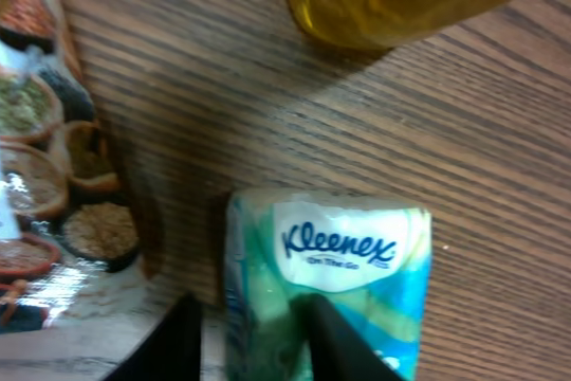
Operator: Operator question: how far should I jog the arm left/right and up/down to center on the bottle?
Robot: Right 0.023 meters, up 0.073 meters
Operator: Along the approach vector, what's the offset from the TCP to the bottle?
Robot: Around 0.020 meters
